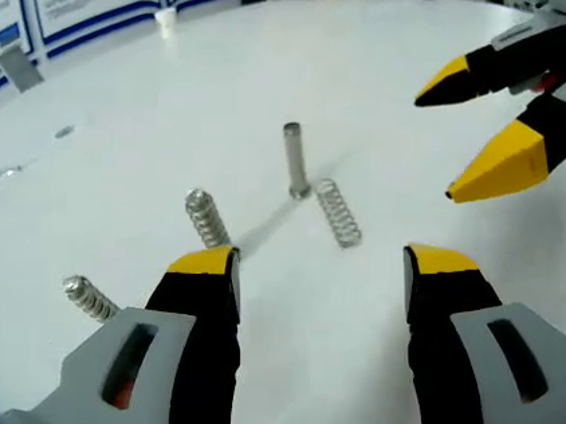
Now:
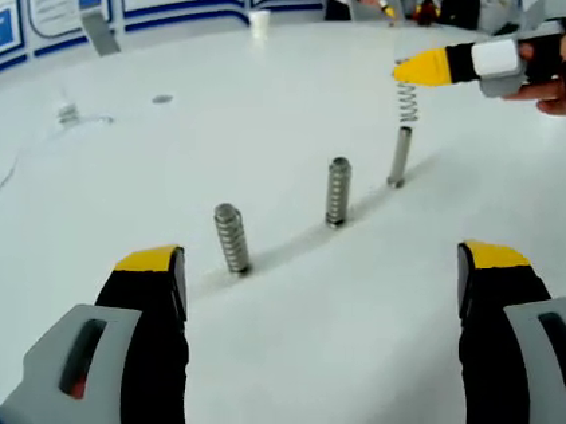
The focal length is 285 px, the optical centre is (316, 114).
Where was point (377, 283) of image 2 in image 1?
[284, 338]
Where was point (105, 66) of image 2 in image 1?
[22, 104]
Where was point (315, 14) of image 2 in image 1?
[233, 0]
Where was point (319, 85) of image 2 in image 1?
[221, 79]
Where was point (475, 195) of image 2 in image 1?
[408, 189]
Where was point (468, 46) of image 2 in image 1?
moved
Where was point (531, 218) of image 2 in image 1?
[487, 205]
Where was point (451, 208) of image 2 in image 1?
[376, 215]
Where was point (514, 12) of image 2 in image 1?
out of view
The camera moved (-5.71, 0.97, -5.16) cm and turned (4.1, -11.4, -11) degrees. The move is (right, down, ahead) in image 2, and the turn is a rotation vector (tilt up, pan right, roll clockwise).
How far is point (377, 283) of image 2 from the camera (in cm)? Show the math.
Match in image 1: (284, 338)
Lens distortion: too large to triangulate
Depth by eye ≈ 15.9 cm
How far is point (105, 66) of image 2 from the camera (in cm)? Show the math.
Match in image 1: (22, 104)
Lens distortion: too large to triangulate
Depth by eye ≈ 64.9 cm
